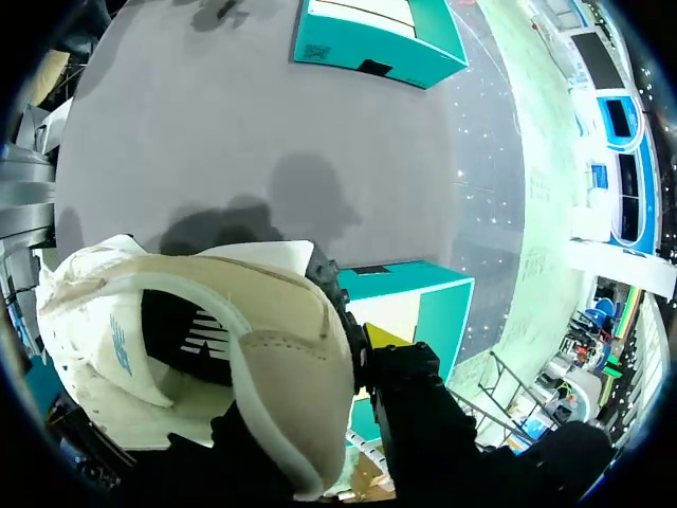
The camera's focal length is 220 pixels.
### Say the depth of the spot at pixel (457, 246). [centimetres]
50 cm

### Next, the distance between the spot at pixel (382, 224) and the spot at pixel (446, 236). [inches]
7 in

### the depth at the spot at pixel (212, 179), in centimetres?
31 cm

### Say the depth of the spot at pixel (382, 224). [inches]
17 in

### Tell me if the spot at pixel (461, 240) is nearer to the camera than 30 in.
Yep

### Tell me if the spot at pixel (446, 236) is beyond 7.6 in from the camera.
Yep

